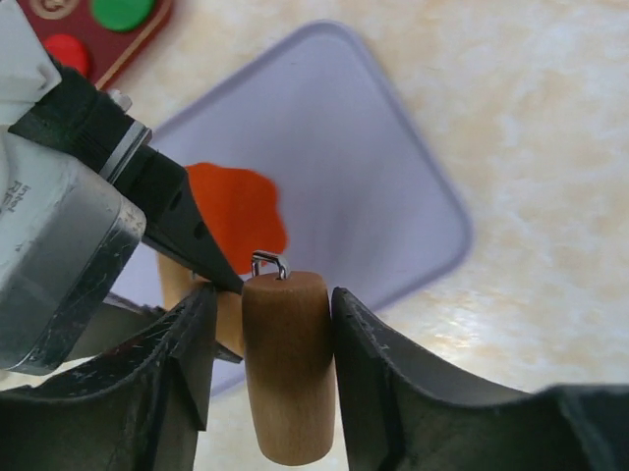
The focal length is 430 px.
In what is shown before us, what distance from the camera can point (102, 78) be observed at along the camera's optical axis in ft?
1.176

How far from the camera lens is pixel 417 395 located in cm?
6.3

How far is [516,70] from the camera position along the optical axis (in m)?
0.317

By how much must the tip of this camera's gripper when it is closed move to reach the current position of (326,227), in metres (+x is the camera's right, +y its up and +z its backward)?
(0.024, 0.028, -0.188)

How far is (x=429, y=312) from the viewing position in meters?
0.324

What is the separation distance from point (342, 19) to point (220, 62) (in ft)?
0.348

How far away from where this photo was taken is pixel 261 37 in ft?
1.149

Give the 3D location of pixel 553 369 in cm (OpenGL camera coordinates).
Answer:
(16.8, -9.5, -31.0)

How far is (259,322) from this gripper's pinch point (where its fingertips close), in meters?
0.015

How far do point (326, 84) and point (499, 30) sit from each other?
131mm

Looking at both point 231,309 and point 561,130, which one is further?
point 561,130

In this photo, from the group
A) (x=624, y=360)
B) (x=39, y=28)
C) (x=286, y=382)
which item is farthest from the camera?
(x=39, y=28)

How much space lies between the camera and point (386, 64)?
0.333 metres

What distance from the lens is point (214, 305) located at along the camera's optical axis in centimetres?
14.0

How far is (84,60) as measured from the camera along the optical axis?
0.368 meters

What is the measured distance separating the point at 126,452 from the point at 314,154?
11.62 inches

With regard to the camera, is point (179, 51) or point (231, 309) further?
point (179, 51)

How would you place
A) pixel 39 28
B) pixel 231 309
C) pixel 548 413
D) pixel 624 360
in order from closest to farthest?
pixel 548 413
pixel 231 309
pixel 624 360
pixel 39 28

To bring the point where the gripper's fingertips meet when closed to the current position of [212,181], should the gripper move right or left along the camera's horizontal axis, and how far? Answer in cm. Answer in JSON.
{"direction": "left", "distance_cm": 7.0}

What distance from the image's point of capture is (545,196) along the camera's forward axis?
313 millimetres

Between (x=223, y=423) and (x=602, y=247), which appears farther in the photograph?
(x=223, y=423)

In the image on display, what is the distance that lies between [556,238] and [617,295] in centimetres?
5.4

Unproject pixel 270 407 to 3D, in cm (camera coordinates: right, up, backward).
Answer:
(-1.4, -5.6, -13.6)

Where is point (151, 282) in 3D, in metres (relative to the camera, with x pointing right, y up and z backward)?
(-0.142, -0.041, -0.360)

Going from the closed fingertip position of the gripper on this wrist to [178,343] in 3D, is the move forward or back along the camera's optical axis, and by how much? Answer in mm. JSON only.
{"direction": "back", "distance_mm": 55}

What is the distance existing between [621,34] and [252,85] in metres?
0.266

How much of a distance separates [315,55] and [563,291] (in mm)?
255
